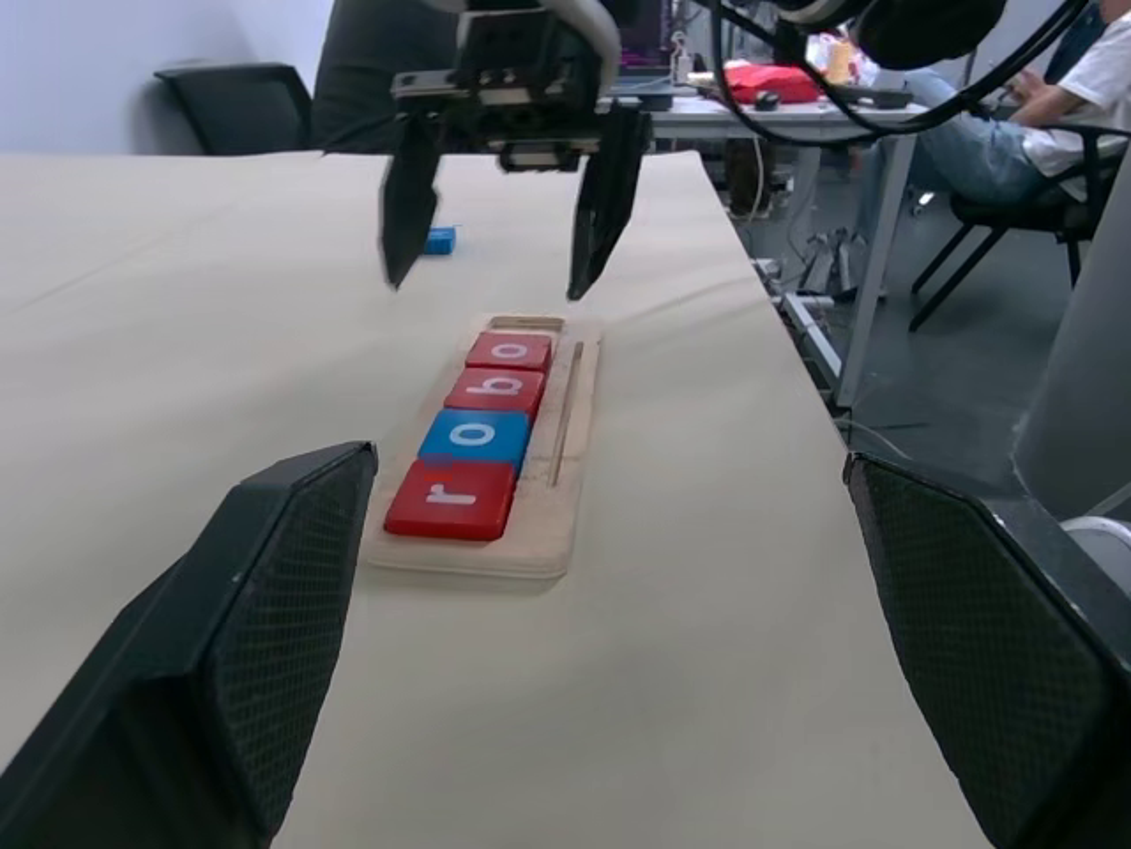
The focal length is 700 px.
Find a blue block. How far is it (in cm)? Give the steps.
Pixel: (462, 434)
Edges: (429, 429), (526, 444)
Apparent span = sqrt((526 - 429)^2 + (444 - 429)^2) = 98 px
True span ≈ 3.1 cm
Depth = focal length * true span / apparent span = 700 * 3.1 / 98 = 22.1 cm
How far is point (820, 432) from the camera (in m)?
0.24
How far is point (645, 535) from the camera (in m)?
0.20
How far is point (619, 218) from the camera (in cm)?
25.5
